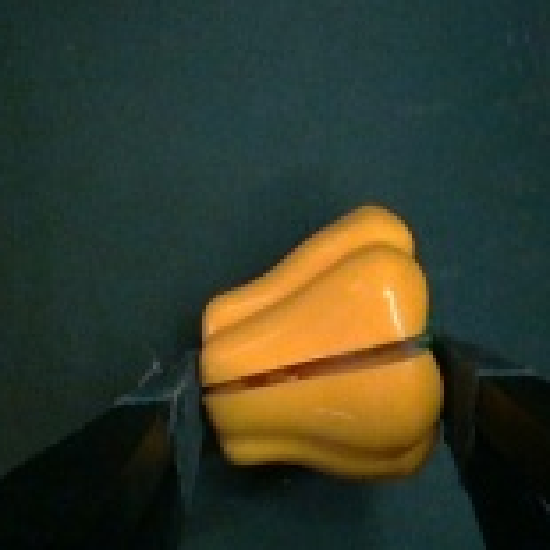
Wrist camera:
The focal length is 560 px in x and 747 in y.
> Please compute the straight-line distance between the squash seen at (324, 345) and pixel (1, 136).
10.3 cm.
